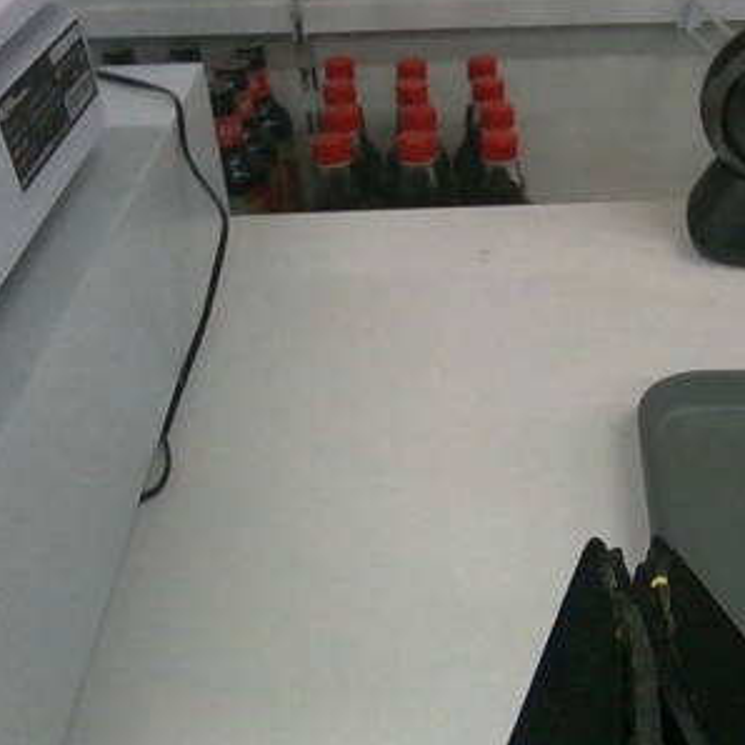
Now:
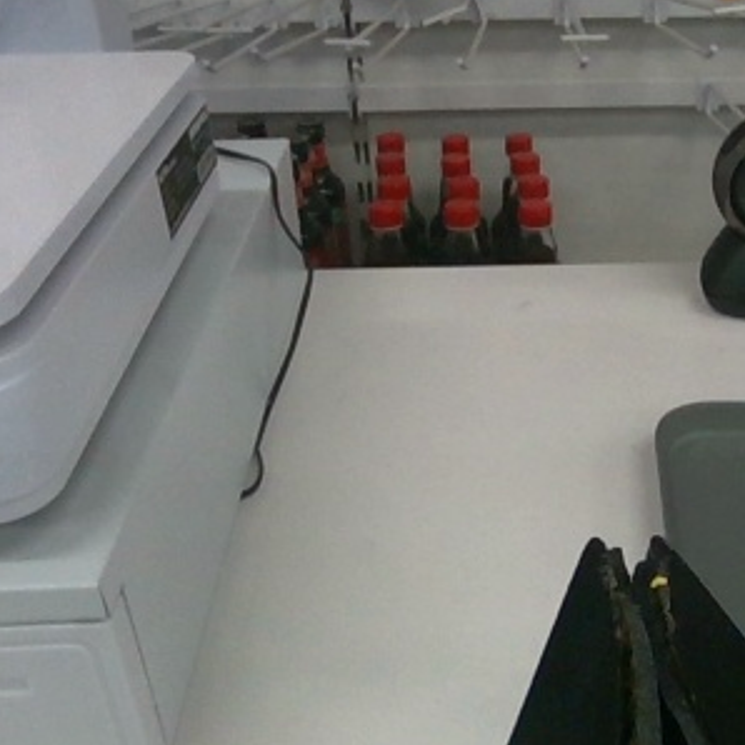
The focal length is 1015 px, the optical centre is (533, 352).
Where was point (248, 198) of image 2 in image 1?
[145, 135]
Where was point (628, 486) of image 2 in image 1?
[607, 473]
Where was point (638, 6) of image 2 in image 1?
out of view
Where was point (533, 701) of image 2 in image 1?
on the gripper
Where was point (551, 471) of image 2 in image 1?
[515, 457]
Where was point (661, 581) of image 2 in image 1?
on the gripper
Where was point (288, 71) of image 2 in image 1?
out of view
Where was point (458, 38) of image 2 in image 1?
out of view
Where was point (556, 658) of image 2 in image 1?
on the gripper
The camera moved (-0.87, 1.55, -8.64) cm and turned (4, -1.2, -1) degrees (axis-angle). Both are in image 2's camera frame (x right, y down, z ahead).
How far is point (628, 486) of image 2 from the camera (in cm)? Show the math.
Match in image 1: (607, 473)
Lens distortion: small
Corrected for the turn = (607, 473) rotated by (-4, 1.2, 1) degrees = (627, 547)
Disparity in y = 547 − 486 = 61 px
Pixels from centre = 547 − 352 = 195 px
Depth = (focal length × move down − pixels from centre × move ahead) ÷ disparity = (1015 × 1.55 − 195 × (-8.64)) ÷ 61 = (1573.25 − (-1684.8)) ÷ 61 = 3258.05 ÷ 61 = 53.4 cm
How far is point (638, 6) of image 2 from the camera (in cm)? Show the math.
Match in image 1: out of view, so can't triangulate
Depth ≈ 106.9 cm
